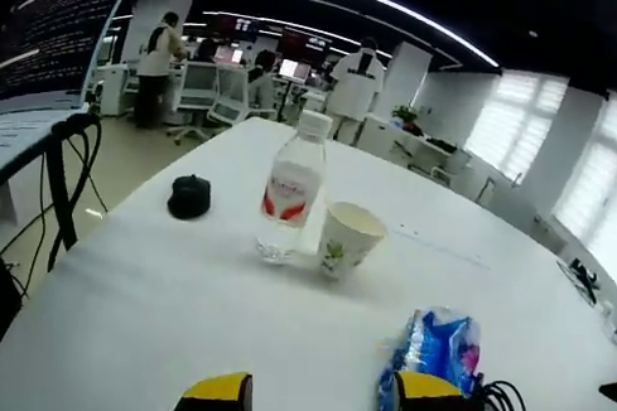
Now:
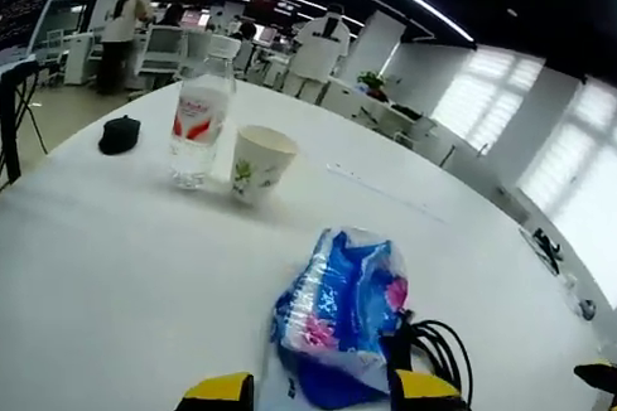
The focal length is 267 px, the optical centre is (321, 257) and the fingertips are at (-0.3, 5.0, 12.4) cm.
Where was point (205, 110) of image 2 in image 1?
[301, 193]
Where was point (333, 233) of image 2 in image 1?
[423, 314]
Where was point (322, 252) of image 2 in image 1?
[416, 334]
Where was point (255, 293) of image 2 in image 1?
[353, 370]
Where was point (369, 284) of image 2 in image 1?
[455, 357]
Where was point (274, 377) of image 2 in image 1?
out of view
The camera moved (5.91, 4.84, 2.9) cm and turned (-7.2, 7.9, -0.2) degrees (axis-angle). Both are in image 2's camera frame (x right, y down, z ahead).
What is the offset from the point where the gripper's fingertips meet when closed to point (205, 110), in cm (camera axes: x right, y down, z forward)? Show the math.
In image 1: (301, 193)
Lens distortion: too large to triangulate
Depth by eye ≈ 21.6 cm
Right of the camera ≈ -11.5 cm
Down from the camera ≈ -14.6 cm
From the fingertips = (right, down, depth) - fingertips = (-11.5, -14.6, 21.6) - (-0.3, 5.0, 12.4) = (-11.2, -19.6, 9.2) cm
Would closing now pinch that exact spot? no
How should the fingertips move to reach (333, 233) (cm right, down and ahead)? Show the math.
In image 1: (423, 314)
Lens distortion: too large to triangulate
Depth by eye ≈ 25.8 cm
Right of the camera = (x - centre x) · depth / focal length = (333 - 321) · 25.8 / 267 = 1.2 cm
Down from the camera = (y - centre y) · depth / focal length = (233 - 257) · 25.8 / 267 = -2.3 cm
From the fingertips = (right, down, depth) - fingertips = (1.2, -2.3, 25.8) - (-0.3, 5.0, 12.4) = (1.5, -7.3, 13.4) cm
Would closing now pinch that exact spot? no
